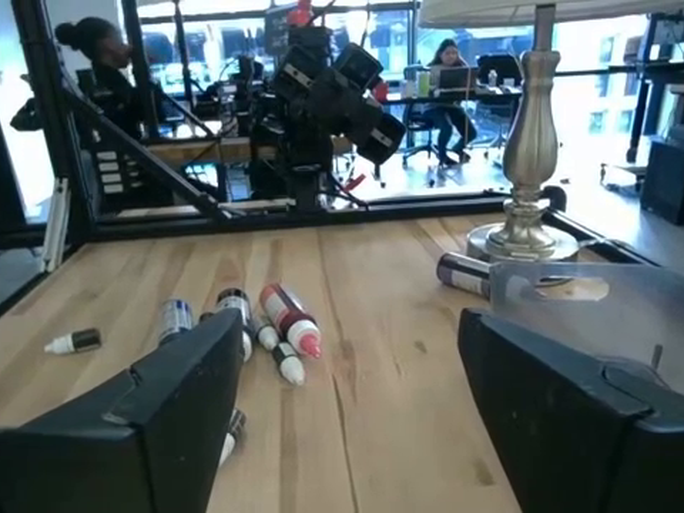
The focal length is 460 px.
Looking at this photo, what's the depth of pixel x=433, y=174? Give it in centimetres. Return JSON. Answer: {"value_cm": 382.5}
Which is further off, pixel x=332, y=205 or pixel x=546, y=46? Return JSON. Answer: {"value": "pixel x=332, y=205"}
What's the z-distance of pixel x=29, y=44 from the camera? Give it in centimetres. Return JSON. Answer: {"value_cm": 61.5}
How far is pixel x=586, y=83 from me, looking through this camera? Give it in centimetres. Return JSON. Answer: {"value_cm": 392.1}
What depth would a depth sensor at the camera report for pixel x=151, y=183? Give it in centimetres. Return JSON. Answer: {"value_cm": 82.8}
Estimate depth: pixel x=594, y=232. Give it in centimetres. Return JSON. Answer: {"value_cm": 62.7}
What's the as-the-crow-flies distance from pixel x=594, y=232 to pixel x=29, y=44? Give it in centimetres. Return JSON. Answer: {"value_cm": 81.1}
